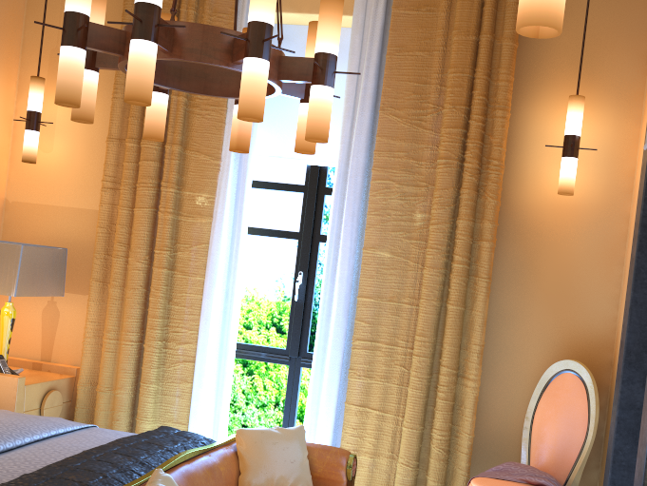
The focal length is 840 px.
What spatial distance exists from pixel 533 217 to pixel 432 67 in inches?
40.4

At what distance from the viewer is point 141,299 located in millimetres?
5114

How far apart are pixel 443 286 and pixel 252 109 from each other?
219 centimetres

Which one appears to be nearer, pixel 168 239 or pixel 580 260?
pixel 580 260

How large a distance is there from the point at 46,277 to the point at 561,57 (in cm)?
325

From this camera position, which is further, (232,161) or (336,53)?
(232,161)

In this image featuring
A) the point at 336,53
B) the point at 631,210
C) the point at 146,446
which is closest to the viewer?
the point at 336,53

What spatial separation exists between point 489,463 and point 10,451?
257cm

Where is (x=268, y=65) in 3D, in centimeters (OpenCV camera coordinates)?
(-18, -59, 284)

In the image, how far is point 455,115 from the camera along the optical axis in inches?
185

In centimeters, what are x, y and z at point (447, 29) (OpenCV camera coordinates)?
(70, -120, 480)

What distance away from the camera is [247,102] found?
2.81m

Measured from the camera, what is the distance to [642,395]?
3.81 m

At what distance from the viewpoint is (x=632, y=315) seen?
384 centimetres

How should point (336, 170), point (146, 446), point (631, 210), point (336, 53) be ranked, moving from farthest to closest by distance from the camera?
point (336, 170) > point (631, 210) > point (146, 446) > point (336, 53)

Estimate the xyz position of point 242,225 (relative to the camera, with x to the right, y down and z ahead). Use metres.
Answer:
(-0.48, -0.10, 5.11)

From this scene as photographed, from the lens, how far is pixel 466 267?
15.3ft

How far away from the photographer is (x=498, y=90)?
15.4 ft

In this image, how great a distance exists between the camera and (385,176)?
15.9 feet

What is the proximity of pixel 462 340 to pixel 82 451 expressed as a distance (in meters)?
2.12

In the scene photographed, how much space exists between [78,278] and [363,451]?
2.14m

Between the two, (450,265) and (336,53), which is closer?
(336,53)

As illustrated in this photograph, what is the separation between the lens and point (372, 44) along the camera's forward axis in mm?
4923
